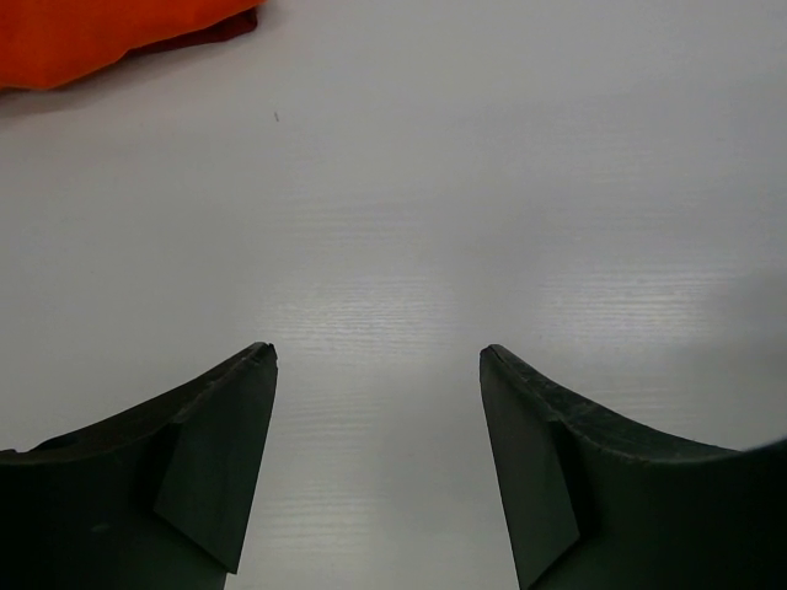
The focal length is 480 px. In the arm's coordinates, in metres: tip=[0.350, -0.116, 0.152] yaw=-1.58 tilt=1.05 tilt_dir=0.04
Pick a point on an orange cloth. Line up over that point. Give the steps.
Orange cloth: at (55, 42)
Where the gripper would land: (407, 366)
Offset right in the image ≈ -0.214 m
Offset up in the image ≈ 0.201 m
Image right, in the arm's axes = (cos(yaw), sin(yaw)) = (cos(-1.58), sin(-1.58)) = (-0.009, -1.000)
Image up, in the arm's axes = (-sin(yaw), cos(yaw)) = (1.000, -0.009)
Move = offset right × image right + offset up × image up = -0.214 × (-0.009, -1.000) + 0.201 × (1.000, -0.009) = (0.203, 0.212) m
New position = tip + move = (0.350, -0.116) + (0.203, 0.212) = (0.553, 0.096) m
Distance to move = √(0.203² + 0.212²) = 0.294 m
Lined up before the move (within 0.02 m)? 0.294 ≥ 0.02, so no
